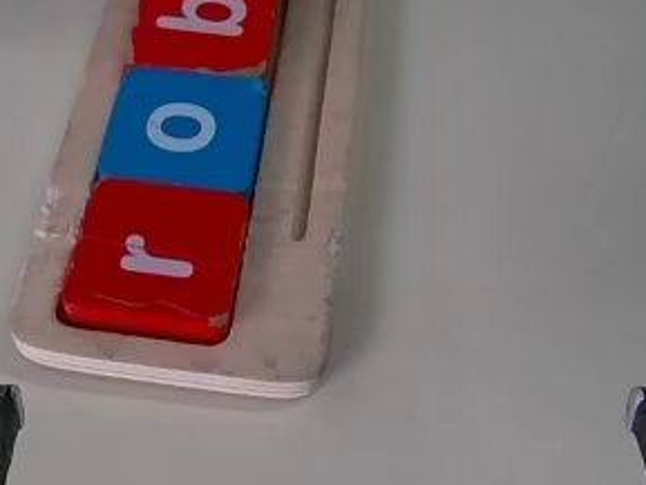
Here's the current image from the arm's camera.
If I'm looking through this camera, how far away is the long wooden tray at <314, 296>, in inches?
6.6in
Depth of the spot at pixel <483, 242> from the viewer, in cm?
18.5cm
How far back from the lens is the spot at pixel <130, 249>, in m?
0.165m
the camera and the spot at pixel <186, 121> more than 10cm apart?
Yes
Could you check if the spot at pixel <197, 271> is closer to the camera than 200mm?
Yes
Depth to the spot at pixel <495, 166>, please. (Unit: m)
0.197m
